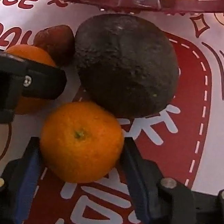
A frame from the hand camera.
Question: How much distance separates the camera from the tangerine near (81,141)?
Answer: 10.0 centimetres

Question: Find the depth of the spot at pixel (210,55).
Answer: 16.2 centimetres

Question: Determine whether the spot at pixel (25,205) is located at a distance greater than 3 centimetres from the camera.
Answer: Yes

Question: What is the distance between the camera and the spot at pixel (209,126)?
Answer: 14.1 centimetres

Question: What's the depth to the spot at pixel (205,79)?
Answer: 15.4 centimetres

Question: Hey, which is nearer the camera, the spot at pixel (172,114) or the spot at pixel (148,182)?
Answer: The spot at pixel (148,182)

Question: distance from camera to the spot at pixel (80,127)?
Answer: 10.2 centimetres

